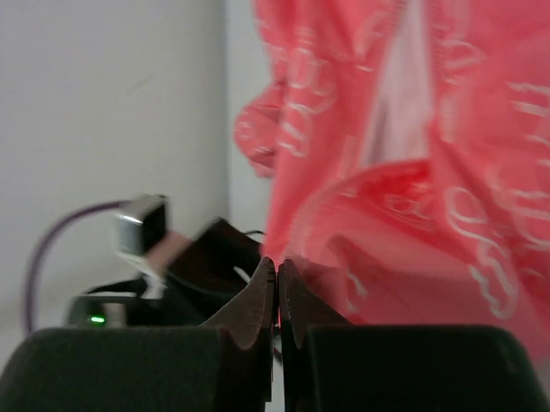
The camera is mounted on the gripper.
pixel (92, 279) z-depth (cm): 72.1
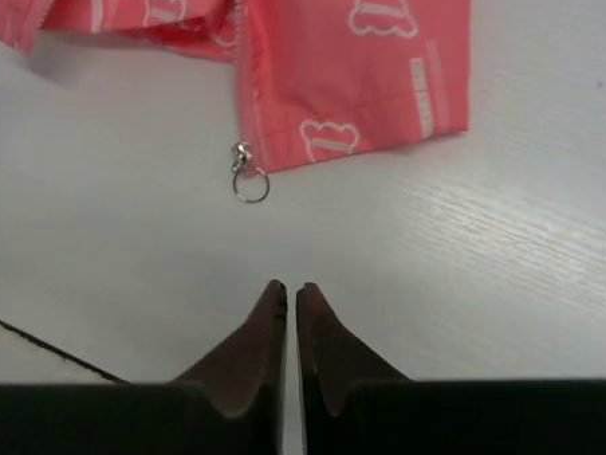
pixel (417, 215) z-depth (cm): 26.9
